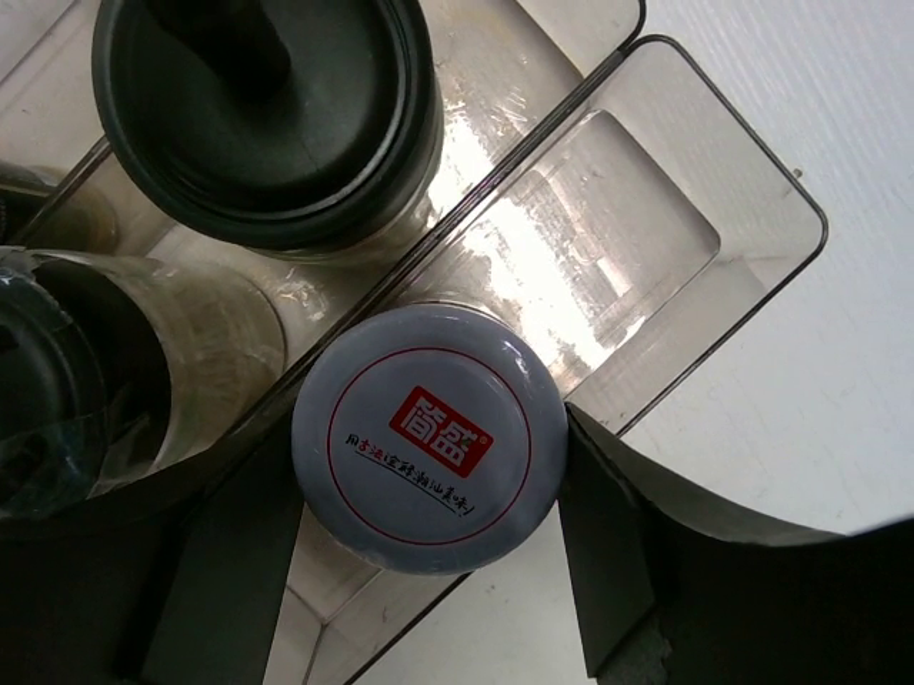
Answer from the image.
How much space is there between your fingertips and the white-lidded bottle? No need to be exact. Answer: 3 centimeters
